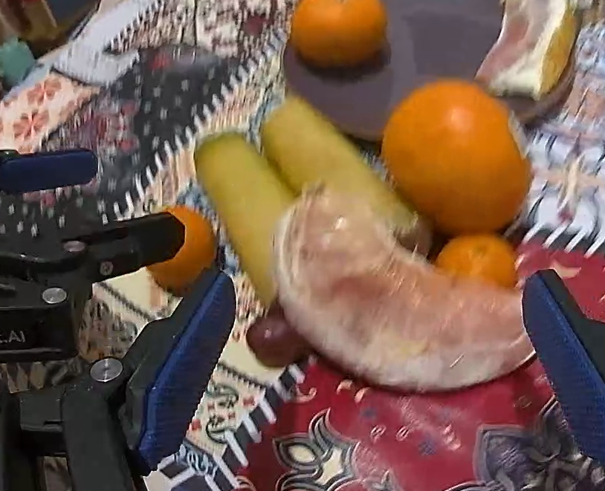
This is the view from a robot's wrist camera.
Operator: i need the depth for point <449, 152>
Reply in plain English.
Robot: Roughly 162 millimeters.
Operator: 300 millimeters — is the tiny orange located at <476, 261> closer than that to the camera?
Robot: yes
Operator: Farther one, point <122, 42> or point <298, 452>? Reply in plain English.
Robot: Farther: point <122, 42>
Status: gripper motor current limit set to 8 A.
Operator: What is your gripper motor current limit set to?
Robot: 8 A
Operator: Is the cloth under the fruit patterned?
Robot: Yes, the cloth is patterned.
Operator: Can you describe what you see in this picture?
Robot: I see orange fruits, two long yellow-green pieces and a large peeled citrus wedge on a patterned cloth, with a dark plate behind them and black-and-blue gripper fingers at the edges.
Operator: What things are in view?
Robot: Orange fruits, peeled citrus wedges, long yellow-green pieces, a dark reddish round fruit, a dark plate, patterned cloth, gripper fingers.
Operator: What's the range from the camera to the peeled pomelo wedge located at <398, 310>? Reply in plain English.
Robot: I'd say 153 millimeters.
